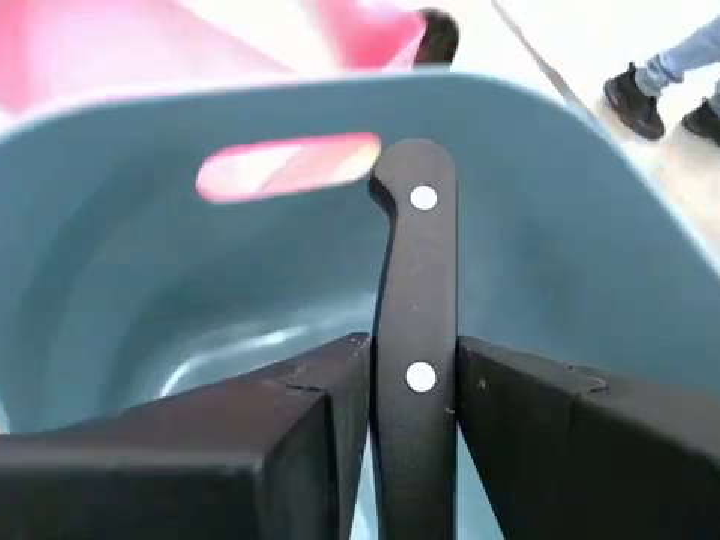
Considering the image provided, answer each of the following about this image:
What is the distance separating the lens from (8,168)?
110mm

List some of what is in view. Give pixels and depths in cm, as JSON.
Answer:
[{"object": "black-handled knife", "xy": [414, 285], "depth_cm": 10.4}]

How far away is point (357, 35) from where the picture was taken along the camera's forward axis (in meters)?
0.298

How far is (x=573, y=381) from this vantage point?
0.213ft

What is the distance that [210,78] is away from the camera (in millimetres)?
309

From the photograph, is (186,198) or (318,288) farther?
(318,288)

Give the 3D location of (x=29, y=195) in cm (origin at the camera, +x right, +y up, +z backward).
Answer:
(-7.9, 1.8, -11.7)

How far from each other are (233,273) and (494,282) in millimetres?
101

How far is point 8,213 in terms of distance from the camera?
115 mm

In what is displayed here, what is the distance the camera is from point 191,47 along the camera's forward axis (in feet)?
1.048

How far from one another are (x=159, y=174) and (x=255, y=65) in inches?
8.54

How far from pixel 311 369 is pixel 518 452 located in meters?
0.034

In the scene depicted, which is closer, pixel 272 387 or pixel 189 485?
pixel 189 485

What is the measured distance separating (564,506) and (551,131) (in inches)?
4.62

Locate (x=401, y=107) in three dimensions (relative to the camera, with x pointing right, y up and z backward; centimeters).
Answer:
(1.3, 5.0, -14.9)

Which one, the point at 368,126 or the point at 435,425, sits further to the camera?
the point at 368,126

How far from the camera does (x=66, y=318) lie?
5.75 inches

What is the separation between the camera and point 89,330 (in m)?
0.157
